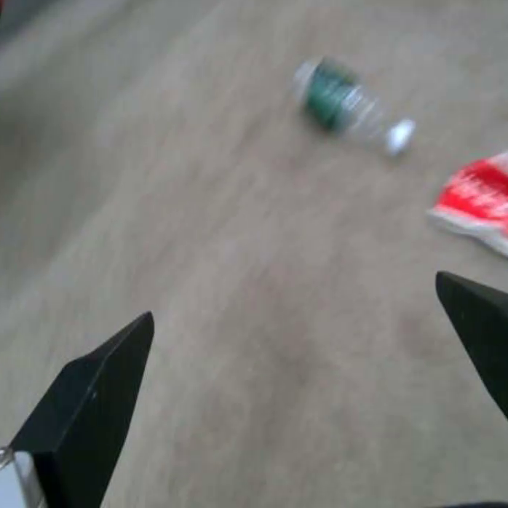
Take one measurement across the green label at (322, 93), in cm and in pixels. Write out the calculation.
Real size ≈ 5.0 cm
Edge pixels: (308, 90), (344, 99)
Apparent size = √((344 − 308)² + (99 − 90)²) = 37 px
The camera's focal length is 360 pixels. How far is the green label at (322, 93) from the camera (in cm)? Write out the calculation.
Depth = focal length × real size ÷ apparent size = 360 × 5.0 ÷ 37 = 48.6 cm
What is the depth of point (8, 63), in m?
0.687
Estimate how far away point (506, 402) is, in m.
0.097
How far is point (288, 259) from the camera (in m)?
0.427
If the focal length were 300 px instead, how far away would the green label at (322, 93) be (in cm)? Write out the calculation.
Depth = focal length × real size ÷ apparent size = 300 × 5.0 ÷ 37 = 40.5 cm
